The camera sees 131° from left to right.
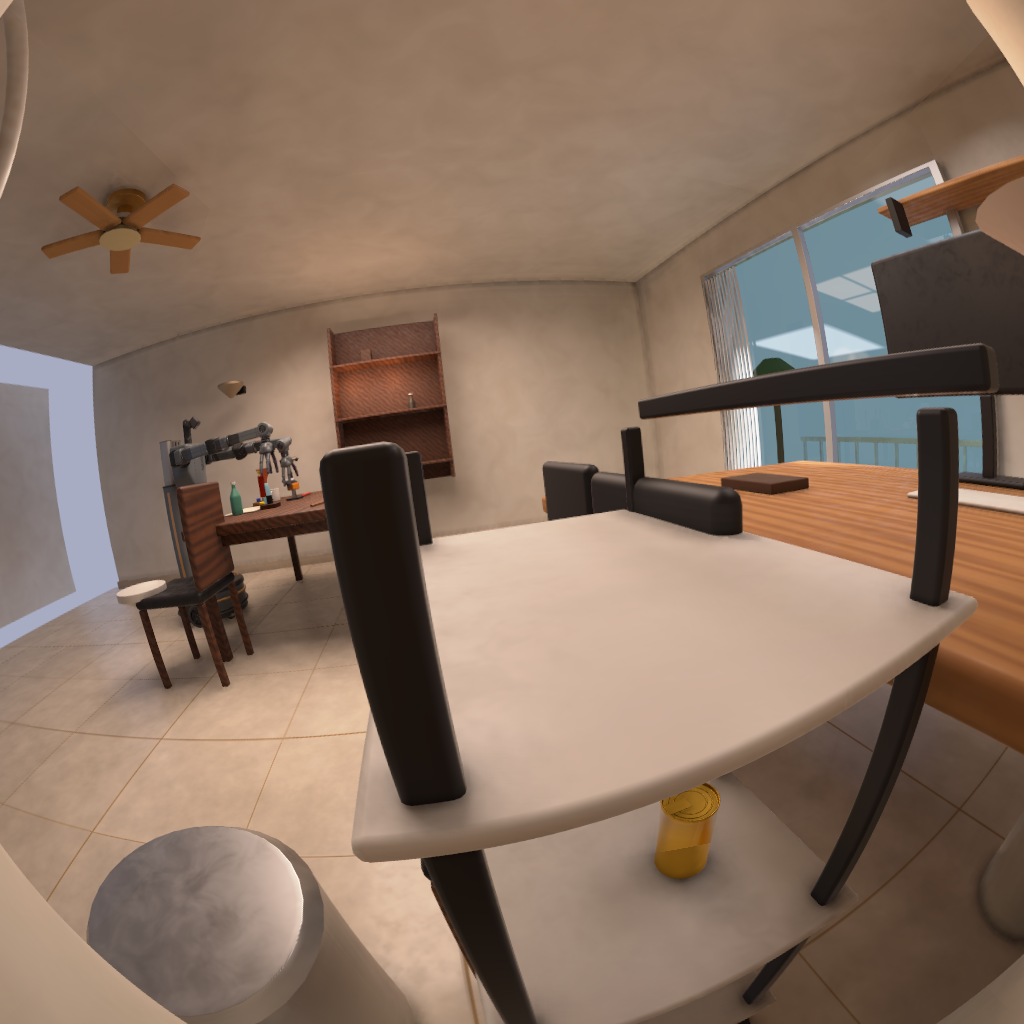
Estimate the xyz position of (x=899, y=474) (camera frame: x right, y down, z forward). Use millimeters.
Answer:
(1230, -119, 1044)

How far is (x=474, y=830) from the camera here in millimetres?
115

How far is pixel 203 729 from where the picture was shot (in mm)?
1388

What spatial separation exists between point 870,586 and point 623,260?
459.0 centimetres

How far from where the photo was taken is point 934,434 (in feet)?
0.562

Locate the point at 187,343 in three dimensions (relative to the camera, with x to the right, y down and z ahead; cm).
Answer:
(-352.8, -183.2, 373.5)

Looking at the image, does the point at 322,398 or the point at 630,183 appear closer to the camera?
the point at 630,183

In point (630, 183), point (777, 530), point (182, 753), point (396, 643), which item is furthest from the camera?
point (630, 183)

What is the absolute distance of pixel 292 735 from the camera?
1.403 metres

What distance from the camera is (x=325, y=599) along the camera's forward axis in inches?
121.15

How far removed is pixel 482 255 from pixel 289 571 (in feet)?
11.597

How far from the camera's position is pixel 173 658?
2061 mm

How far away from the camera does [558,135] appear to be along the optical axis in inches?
73.98

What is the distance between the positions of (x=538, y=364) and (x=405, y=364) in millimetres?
1388

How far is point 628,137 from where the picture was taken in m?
1.886

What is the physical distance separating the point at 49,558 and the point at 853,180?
8403 mm

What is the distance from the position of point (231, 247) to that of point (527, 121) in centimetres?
222.8

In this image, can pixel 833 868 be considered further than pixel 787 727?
Yes

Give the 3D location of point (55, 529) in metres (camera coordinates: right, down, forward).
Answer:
(-5.807, 0.223, 3.567)

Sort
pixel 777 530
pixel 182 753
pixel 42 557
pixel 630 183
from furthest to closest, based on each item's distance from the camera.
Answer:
1. pixel 42 557
2. pixel 630 183
3. pixel 182 753
4. pixel 777 530

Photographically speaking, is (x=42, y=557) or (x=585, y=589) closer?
(x=585, y=589)

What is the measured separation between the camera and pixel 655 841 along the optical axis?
38.3cm

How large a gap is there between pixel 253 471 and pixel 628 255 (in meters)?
4.361
